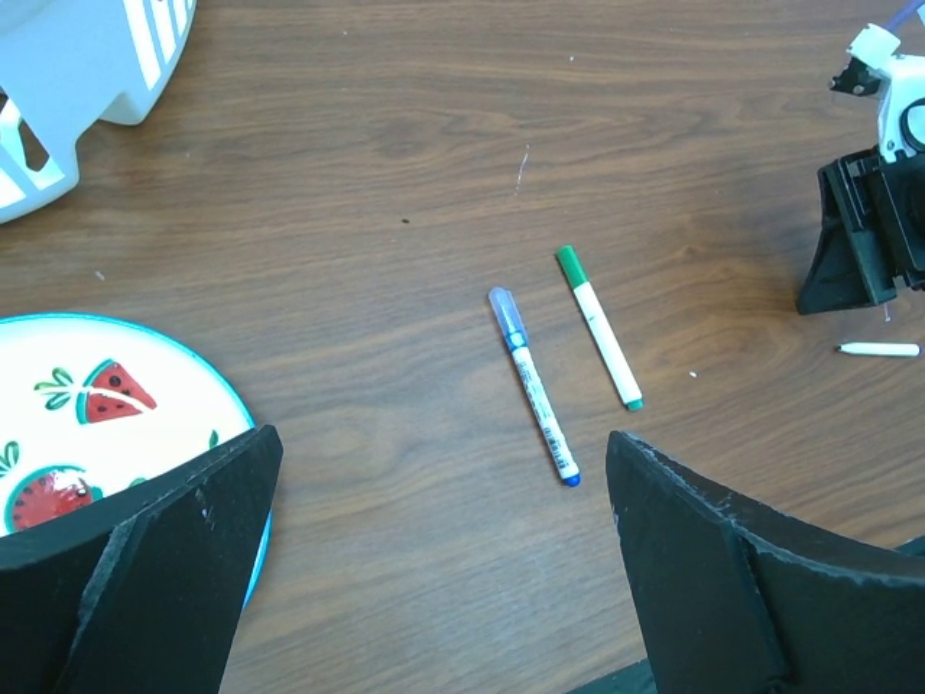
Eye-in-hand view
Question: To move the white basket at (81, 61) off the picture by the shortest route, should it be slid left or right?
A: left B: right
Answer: A

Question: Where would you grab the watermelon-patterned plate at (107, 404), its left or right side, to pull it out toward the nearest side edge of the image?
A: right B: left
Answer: B

